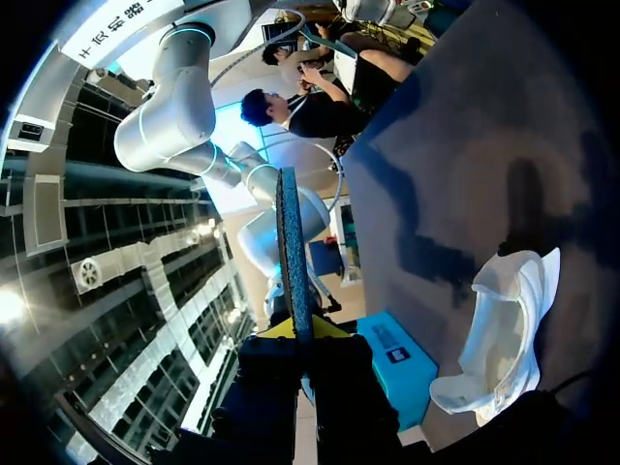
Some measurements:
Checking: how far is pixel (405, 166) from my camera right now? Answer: about 411 millimetres
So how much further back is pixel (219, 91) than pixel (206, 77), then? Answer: about 1525 millimetres
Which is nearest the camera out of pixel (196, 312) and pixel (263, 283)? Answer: pixel (263, 283)
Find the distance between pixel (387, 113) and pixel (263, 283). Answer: about 2385 millimetres
